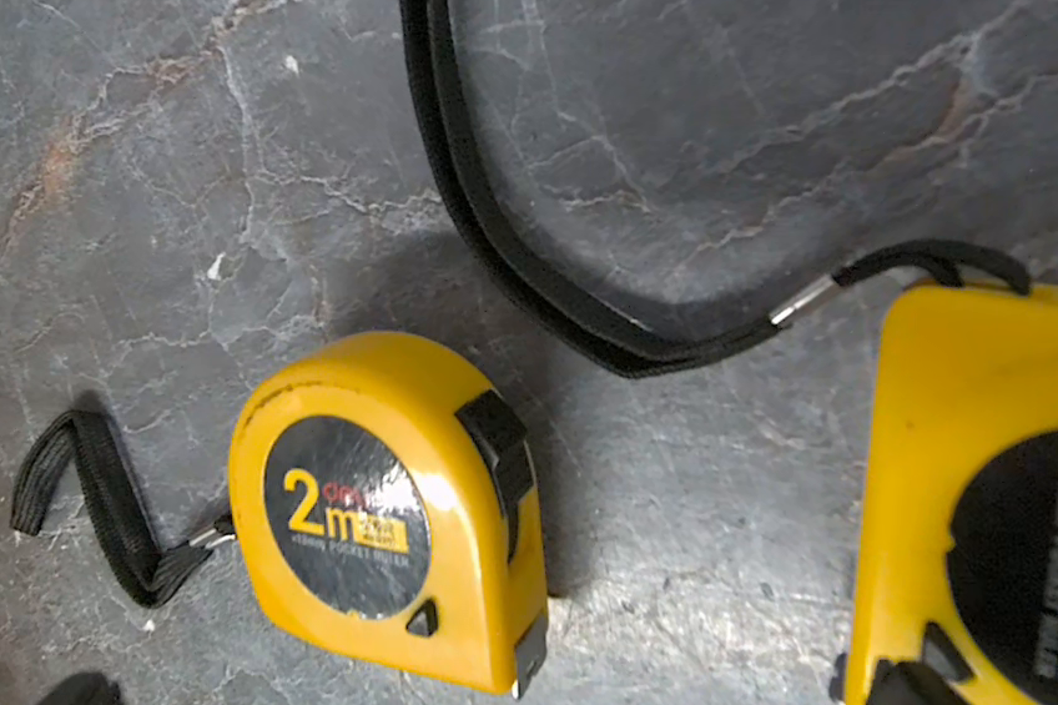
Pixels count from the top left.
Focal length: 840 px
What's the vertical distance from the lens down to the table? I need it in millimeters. 140 mm
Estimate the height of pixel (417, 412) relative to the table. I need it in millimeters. 26 mm
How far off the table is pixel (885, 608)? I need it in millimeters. 25 mm
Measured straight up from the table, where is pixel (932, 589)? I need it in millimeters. 25 mm
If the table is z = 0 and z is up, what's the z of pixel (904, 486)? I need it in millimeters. 24 mm
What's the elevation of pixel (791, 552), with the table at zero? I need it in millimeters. 0 mm
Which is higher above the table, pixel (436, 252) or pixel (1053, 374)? pixel (1053, 374)
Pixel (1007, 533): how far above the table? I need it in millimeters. 25 mm
